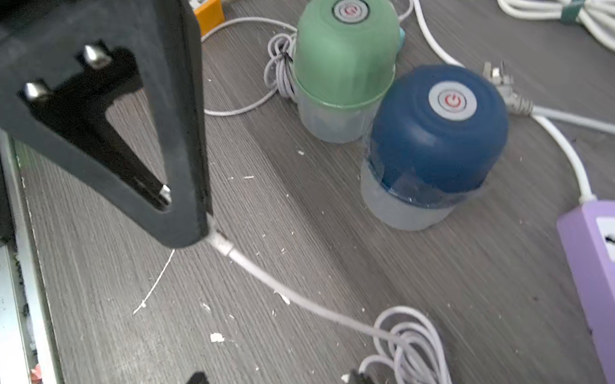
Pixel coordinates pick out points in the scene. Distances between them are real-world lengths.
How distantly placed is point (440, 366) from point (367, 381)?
0.194 m

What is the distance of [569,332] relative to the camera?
27.0 centimetres

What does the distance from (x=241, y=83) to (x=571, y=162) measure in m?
0.337

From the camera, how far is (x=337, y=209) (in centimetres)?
31.5

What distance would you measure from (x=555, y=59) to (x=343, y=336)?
1.212 ft

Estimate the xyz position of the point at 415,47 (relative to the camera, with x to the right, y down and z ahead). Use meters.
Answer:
(0.123, -0.157, 0.407)

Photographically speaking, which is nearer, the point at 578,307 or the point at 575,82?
the point at 578,307

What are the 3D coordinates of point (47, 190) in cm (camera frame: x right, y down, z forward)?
(-26.3, -0.1, 32.4)

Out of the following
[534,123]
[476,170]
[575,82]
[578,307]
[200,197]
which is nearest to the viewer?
[200,197]

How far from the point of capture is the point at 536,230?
0.307m

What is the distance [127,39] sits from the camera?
0.095 metres

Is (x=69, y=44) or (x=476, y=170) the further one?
(x=476, y=170)

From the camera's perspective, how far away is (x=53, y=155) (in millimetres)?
106

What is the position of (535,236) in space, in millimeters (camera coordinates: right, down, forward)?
(193, 36, 305)

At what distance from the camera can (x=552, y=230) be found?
307 millimetres

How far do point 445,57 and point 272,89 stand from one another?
197 millimetres

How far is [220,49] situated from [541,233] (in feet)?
1.240

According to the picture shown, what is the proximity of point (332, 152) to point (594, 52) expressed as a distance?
318mm

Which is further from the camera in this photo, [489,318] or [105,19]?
[489,318]

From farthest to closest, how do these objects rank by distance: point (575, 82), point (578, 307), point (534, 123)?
point (575, 82) > point (534, 123) > point (578, 307)

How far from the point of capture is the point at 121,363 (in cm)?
25.6

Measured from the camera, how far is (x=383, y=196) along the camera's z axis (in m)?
0.267

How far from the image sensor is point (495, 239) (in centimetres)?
30.3
